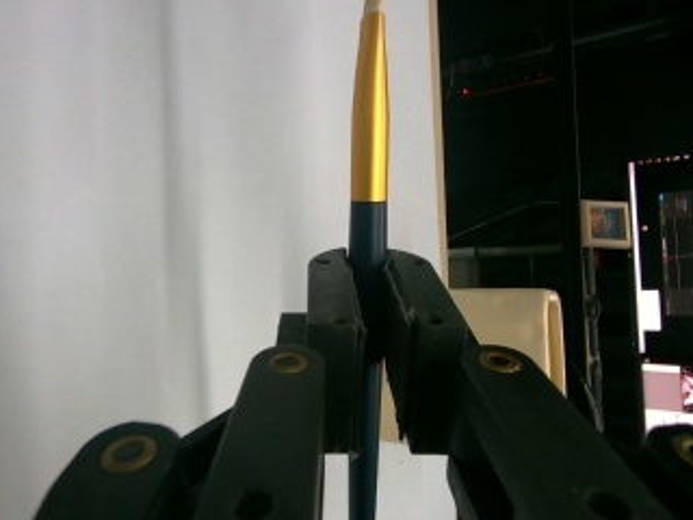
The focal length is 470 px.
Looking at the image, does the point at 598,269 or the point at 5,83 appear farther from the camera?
the point at 598,269

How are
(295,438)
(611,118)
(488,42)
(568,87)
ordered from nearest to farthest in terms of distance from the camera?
(295,438), (568,87), (488,42), (611,118)

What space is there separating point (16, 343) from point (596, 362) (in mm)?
1593

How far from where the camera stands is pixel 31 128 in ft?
0.41

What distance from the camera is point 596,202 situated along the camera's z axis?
1282 millimetres

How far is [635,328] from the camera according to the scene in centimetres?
159.8

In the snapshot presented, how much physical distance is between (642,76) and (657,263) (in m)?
0.70

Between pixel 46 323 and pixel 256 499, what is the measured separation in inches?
4.37

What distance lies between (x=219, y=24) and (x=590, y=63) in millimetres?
2047

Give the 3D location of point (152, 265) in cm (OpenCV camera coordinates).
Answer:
(-6.7, 0.2, 15.9)

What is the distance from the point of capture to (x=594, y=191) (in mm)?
1736

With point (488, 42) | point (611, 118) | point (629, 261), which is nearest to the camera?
point (488, 42)

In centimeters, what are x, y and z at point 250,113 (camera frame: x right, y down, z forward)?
(-4.4, -6.6, 21.0)

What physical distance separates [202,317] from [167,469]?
0.440 ft

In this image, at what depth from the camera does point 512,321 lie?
227 millimetres

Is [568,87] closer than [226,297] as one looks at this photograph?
No

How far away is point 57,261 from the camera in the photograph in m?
0.13

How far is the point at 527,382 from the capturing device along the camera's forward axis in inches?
2.55

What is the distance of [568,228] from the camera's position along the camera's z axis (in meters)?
1.08

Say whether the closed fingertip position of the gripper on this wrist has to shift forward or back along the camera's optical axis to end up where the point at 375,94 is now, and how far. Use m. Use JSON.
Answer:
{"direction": "back", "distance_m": 0.024}

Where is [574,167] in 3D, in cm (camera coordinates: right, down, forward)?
(50.6, -20.5, 106.8)

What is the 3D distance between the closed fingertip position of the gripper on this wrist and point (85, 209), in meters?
0.09

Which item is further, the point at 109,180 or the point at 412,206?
the point at 412,206

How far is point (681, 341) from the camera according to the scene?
60.95 inches

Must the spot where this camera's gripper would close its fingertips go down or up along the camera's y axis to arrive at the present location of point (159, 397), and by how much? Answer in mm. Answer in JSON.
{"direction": "down", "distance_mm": 39}

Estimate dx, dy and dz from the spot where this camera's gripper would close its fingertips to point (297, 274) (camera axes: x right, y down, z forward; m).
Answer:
(-0.028, -0.001, 0.125)

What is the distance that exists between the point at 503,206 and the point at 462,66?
0.60 metres
